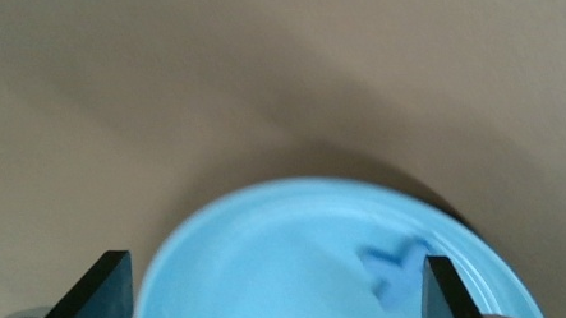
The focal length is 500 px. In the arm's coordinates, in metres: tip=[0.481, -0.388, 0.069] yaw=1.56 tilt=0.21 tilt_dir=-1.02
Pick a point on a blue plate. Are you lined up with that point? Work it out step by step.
Blue plate: at (263, 298)
Where the gripper would land: (310, 204)
Error right in the image ≈ -0.026 m
Error up in the image ≈ -0.057 m
Image right, in the arm's axes = (cos(yaw), sin(yaw)) = (cos(1.56), sin(1.56)) = (0.011, 1.000)
Image up, in the arm's axes = (-sin(yaw), cos(yaw)) = (-1.000, 0.011)
Move = error right · image right + error up · image up = -0.026 · (0.011, 1.000) + (-0.057) · (-1.000, 0.011) = (0.057, -0.027) m
New position = tip + move = (0.481, -0.388) + (0.057, -0.027) = (0.538, -0.415) m
Length of the move = √(0.057² + (-0.027)²) = 0.063 m
Lined up (within 0.02 m)? 0.063 ≥ 0.02, so no
